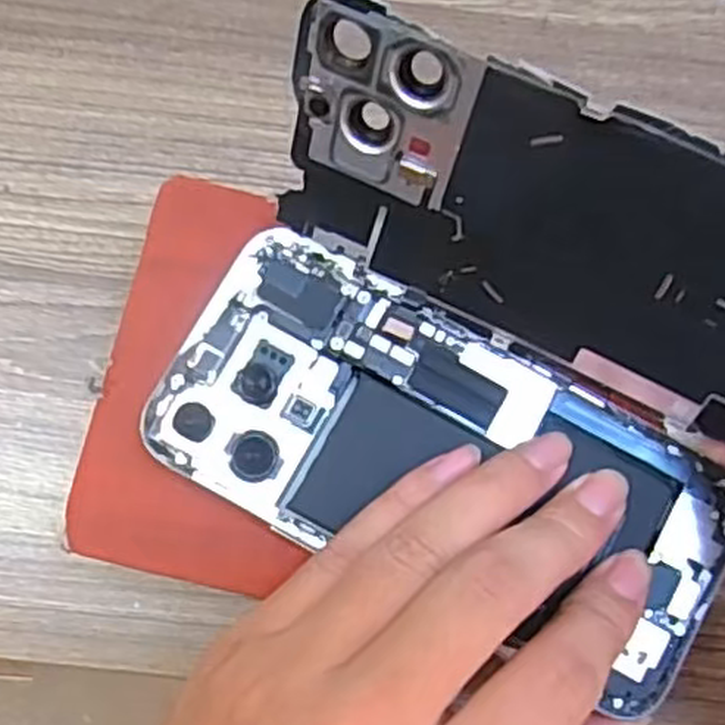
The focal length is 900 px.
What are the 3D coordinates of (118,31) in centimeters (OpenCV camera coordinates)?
(-8.6, -11.6, 32.6)

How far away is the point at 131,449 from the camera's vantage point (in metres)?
0.25

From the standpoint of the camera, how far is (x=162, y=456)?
246 mm

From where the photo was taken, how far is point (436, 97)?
0.22 meters

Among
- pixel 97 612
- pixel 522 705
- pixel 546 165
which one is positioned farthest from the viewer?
pixel 97 612

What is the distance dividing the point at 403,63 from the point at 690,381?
110mm

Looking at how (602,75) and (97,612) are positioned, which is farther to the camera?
(602,75)

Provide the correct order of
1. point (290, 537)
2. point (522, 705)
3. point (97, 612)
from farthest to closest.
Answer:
point (97, 612), point (290, 537), point (522, 705)

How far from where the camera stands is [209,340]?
0.835ft

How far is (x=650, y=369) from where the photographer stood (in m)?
0.24

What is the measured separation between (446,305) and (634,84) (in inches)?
5.32

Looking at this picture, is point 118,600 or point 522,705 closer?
point 522,705

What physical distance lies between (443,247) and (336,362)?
0.04m

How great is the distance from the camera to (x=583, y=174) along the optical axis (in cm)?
21.8

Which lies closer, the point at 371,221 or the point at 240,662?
the point at 240,662

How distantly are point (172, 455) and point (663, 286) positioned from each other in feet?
0.45

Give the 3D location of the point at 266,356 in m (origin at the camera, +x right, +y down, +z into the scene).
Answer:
(-0.027, -0.001, 0.255)

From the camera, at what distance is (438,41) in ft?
0.69

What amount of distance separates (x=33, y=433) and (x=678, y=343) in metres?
0.20

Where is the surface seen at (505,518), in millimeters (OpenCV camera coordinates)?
(37, 40, 228)

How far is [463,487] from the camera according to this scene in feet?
0.75

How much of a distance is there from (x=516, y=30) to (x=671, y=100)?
6.1 cm

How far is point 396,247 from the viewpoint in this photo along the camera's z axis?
0.829 feet
